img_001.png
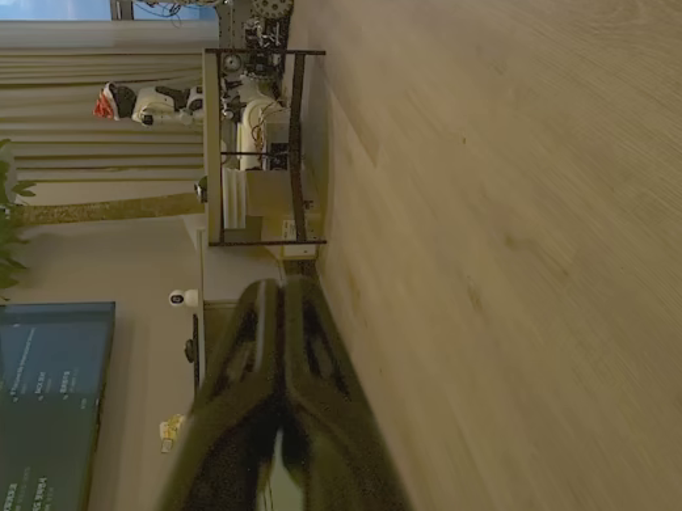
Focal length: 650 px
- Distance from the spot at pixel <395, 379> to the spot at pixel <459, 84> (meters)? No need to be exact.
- 0.8 m
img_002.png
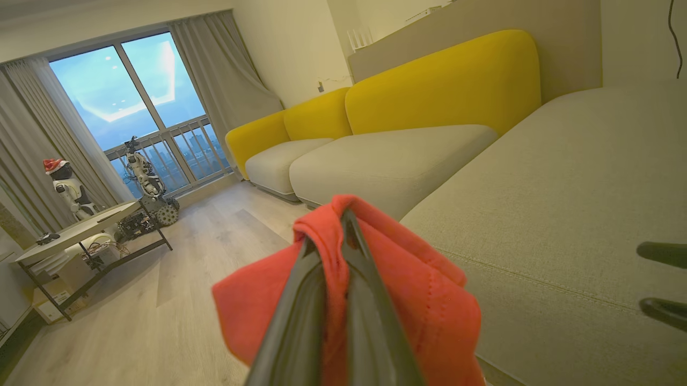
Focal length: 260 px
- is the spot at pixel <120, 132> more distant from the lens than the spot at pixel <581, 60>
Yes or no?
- yes
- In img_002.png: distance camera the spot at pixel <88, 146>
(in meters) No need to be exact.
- 2.8 m
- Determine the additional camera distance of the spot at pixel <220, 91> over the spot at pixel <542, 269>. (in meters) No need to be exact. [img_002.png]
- 2.9 m
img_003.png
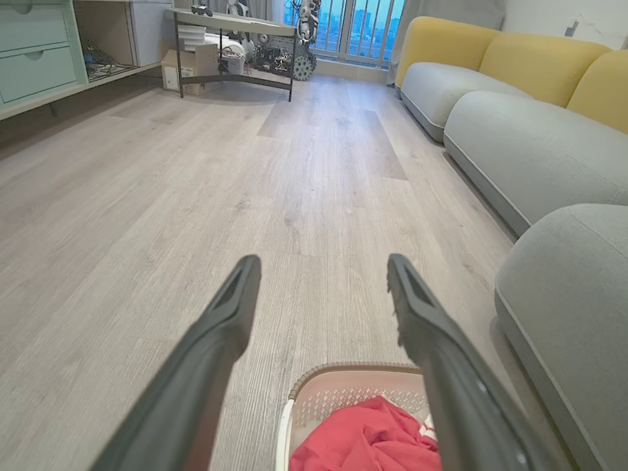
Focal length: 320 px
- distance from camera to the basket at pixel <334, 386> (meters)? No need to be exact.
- 0.5 m
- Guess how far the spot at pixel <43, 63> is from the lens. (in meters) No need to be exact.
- 1.2 m
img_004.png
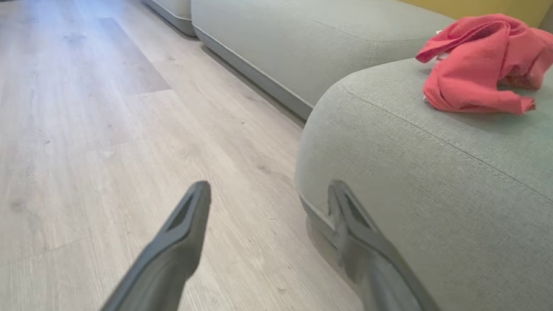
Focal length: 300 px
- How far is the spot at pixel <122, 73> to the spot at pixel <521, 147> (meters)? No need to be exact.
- 1.3 m
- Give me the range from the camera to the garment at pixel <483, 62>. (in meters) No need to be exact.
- 0.3 m
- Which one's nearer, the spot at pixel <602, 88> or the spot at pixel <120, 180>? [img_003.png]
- the spot at pixel <120, 180>
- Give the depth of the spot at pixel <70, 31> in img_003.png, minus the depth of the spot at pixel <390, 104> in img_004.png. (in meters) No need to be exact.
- 0.8 m
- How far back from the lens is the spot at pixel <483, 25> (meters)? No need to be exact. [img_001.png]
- 1.1 m
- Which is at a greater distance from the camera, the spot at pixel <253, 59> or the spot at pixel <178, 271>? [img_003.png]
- the spot at pixel <253, 59>
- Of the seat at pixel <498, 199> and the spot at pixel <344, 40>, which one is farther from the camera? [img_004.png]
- the spot at pixel <344, 40>
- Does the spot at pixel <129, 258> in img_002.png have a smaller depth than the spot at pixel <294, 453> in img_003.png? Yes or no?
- no
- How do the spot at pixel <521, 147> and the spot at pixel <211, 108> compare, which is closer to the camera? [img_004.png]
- the spot at pixel <521, 147>
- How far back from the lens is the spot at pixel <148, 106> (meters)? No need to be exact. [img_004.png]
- 1.0 m
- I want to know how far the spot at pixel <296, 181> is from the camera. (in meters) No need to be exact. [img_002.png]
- 1.8 m
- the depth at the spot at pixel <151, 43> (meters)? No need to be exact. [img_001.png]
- 3.6 m
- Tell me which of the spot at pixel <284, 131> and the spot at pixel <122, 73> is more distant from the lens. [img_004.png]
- the spot at pixel <122, 73>
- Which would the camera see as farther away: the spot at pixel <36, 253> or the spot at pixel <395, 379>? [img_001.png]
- the spot at pixel <36, 253>
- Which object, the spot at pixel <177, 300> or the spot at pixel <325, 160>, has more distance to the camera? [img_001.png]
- the spot at pixel <177, 300>
